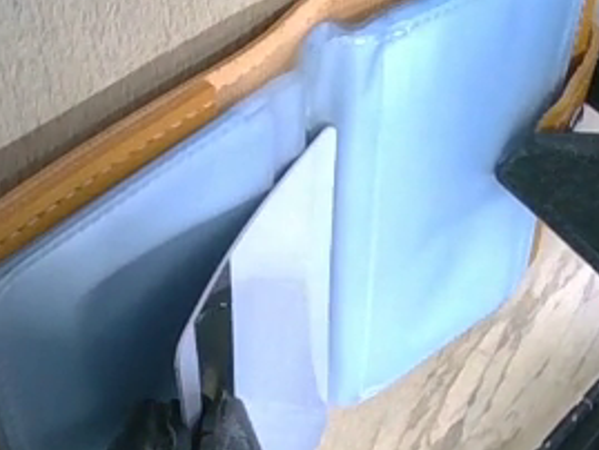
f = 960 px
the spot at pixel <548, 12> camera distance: 184 millimetres
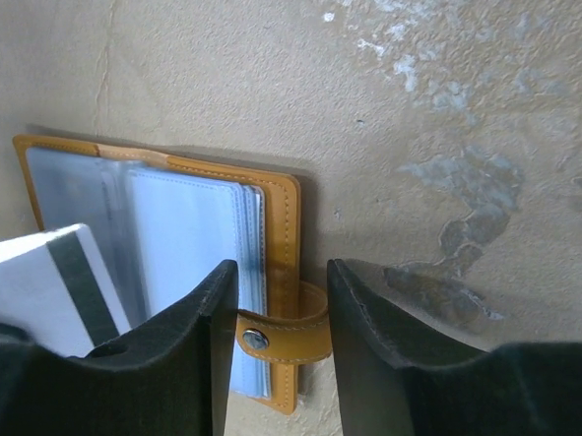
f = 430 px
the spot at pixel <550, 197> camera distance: 111 millimetres
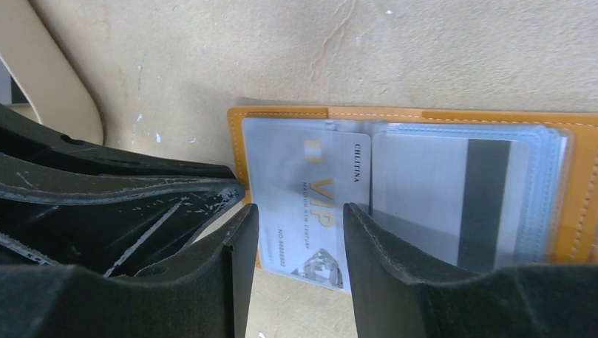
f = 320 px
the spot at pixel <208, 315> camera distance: 71 millimetres
